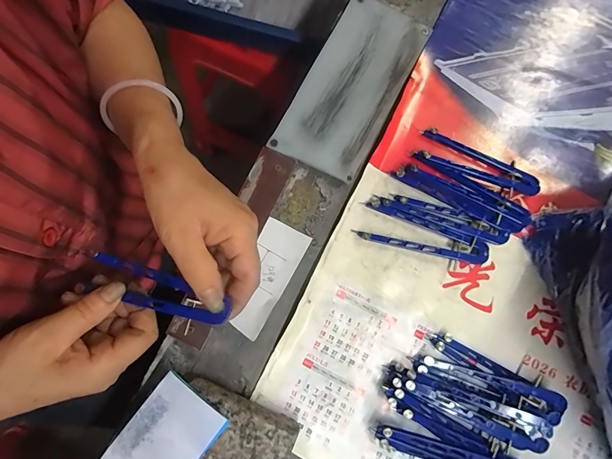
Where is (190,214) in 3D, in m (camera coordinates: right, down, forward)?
(-0.076, -0.010, 0.228)

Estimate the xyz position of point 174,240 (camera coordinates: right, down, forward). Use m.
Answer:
(-0.086, 0.007, 0.227)

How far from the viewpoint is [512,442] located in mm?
307

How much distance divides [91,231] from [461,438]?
35.9cm

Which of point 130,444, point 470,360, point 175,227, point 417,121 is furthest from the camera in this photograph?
point 417,121

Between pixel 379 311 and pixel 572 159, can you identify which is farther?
pixel 572 159

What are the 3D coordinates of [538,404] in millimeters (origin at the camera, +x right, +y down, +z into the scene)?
(197, 149, 320)

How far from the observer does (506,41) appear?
0.407 m

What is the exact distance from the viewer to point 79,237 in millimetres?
279

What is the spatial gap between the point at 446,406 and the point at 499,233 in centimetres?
16.4

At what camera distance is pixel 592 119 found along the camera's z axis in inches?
15.57

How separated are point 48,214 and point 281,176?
0.661ft

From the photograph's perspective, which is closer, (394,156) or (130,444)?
(130,444)

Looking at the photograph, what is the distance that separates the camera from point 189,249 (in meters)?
0.228

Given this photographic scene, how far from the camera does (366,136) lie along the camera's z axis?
36.9cm

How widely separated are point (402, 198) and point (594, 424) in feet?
0.870

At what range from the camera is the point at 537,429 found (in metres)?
0.312

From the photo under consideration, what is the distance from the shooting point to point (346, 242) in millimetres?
356

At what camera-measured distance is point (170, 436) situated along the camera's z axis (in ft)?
0.958

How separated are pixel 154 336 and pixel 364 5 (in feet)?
1.283

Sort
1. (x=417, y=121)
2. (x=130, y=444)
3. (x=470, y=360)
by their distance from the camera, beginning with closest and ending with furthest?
(x=130, y=444), (x=470, y=360), (x=417, y=121)

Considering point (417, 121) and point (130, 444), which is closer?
point (130, 444)

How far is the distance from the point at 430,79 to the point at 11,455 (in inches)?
43.39
